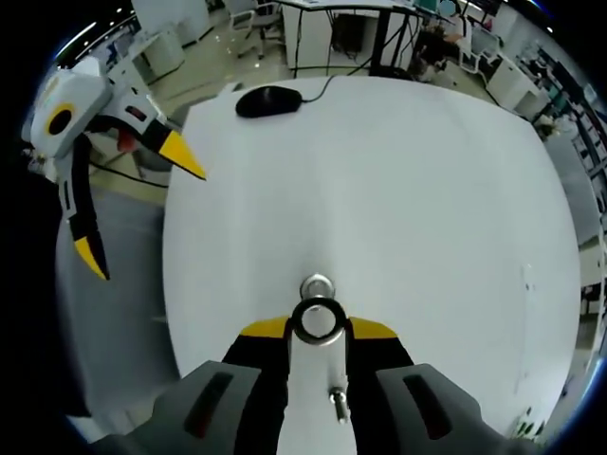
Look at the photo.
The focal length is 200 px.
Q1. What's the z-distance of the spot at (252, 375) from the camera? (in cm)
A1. Around 5.2 centimetres.

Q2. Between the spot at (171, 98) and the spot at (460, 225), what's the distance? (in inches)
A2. roughly 99.8 inches

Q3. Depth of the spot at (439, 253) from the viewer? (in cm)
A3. Approximately 21.6 centimetres.

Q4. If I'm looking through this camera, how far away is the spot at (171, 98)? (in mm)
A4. It's roughly 1409 millimetres from the lens.

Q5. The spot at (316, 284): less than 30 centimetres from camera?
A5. Yes

